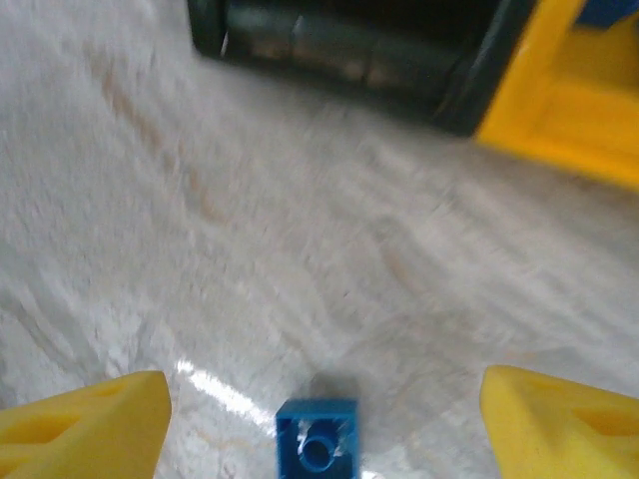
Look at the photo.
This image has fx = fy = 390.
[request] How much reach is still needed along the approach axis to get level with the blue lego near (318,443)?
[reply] 3.5 centimetres from the fingertips.
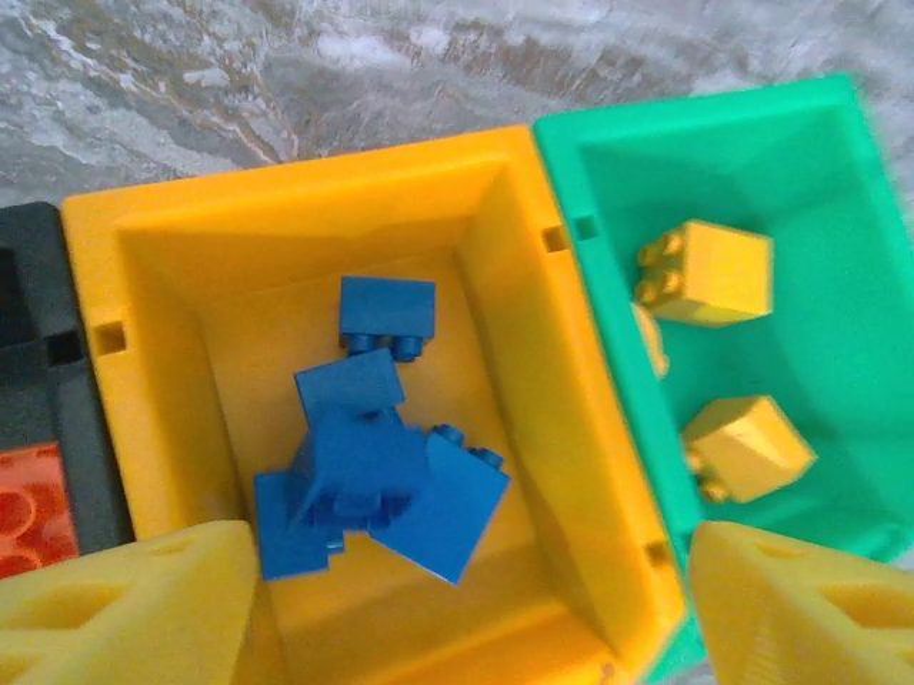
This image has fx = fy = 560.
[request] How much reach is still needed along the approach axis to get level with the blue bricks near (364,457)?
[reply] 5.6 centimetres from the fingertips.
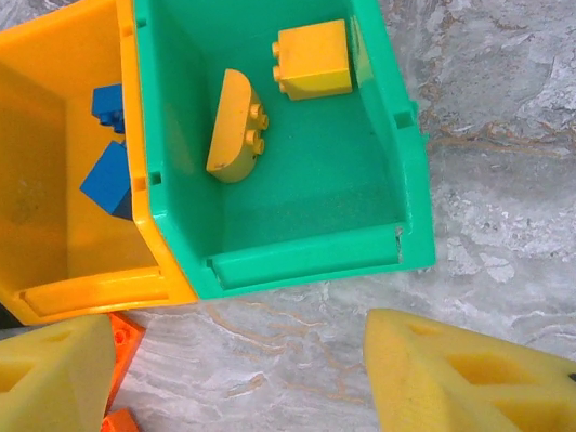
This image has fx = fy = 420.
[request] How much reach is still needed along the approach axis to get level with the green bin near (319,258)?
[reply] 9.8 centimetres from the fingertips.
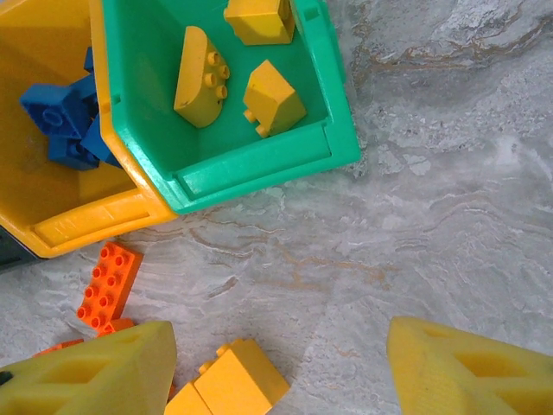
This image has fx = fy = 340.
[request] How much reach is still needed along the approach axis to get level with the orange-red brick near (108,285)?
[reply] 13.0 centimetres from the fingertips.
